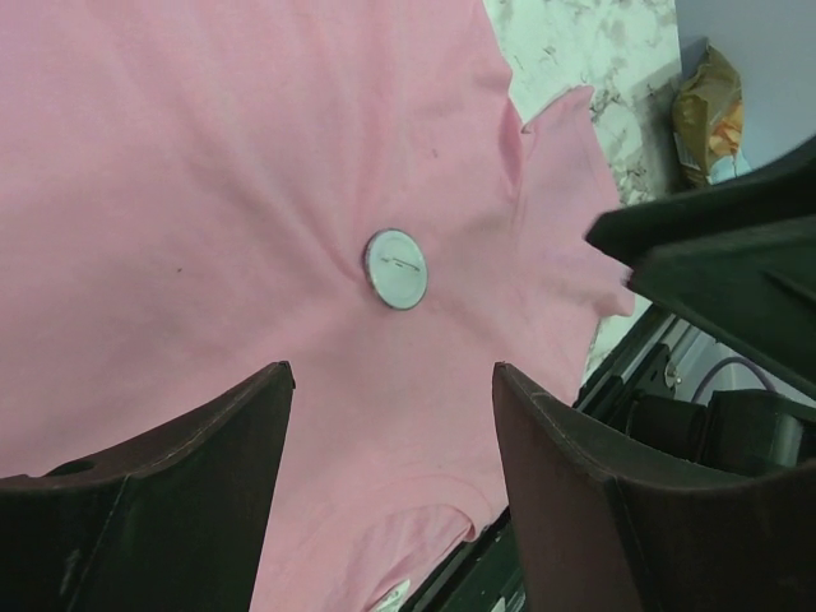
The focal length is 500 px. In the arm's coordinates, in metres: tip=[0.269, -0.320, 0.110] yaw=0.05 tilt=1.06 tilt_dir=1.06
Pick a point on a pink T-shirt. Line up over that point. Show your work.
Pink T-shirt: at (208, 156)
Spot straight below the gripper: (254, 349)
Offset right in the image ≈ -0.019 m
Offset up in the image ≈ 0.079 m
Image right, in the arm's axes = (cos(yaw), sin(yaw)) = (cos(0.05), sin(0.05)) = (0.999, 0.050)
Image up, in the arm's axes = (-sin(yaw), cos(yaw)) = (-0.050, 0.999)
Move = offset right × image right + offset up × image up = -0.019 × (0.999, 0.050) + 0.079 × (-0.050, 0.999) = (-0.023, 0.078) m
New position = tip + move = (0.269, -0.320) + (-0.023, 0.078) = (0.246, -0.242) m
Length of the move = √((-0.023)² + 0.078²) = 0.081 m
Lined up before moving (within 0.02 m)? 0.081 ≥ 0.02, so no
